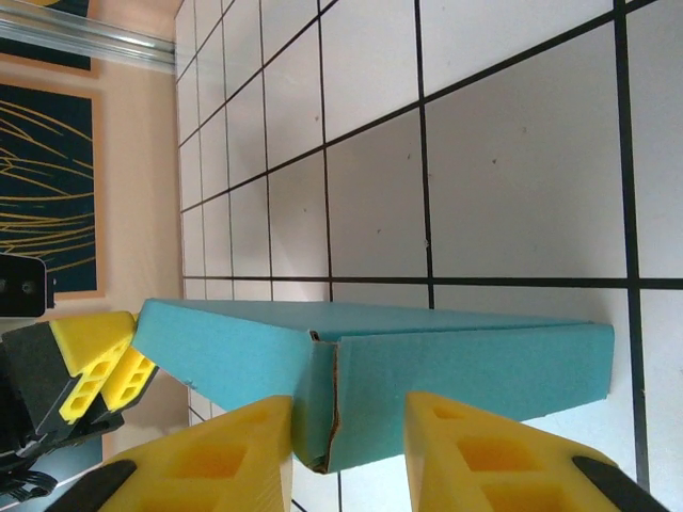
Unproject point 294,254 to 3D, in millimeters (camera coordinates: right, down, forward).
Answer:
(-40, -5, 361)

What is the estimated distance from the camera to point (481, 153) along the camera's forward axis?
204 millimetres

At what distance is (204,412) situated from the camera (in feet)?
1.926

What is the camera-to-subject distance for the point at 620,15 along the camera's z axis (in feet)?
0.503

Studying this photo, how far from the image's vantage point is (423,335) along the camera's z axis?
10.5 cm

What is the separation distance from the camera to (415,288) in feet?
0.799

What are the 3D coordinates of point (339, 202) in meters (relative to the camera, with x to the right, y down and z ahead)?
(-0.001, -0.042, 0.303)

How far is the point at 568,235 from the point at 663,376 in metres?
0.060

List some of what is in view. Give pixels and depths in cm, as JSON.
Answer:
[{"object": "box", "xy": [460, 372], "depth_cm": 11.4}]

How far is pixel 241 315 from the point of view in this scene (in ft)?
0.457

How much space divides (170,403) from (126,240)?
28.8cm

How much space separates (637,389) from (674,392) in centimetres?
1.1

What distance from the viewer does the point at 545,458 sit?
63 mm

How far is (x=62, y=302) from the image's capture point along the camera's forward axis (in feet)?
2.100

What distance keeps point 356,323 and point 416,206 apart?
0.455 ft

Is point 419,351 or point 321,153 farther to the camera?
point 321,153

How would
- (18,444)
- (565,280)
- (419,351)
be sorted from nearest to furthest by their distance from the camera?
1. (419,351)
2. (565,280)
3. (18,444)

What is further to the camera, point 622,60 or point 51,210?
point 51,210
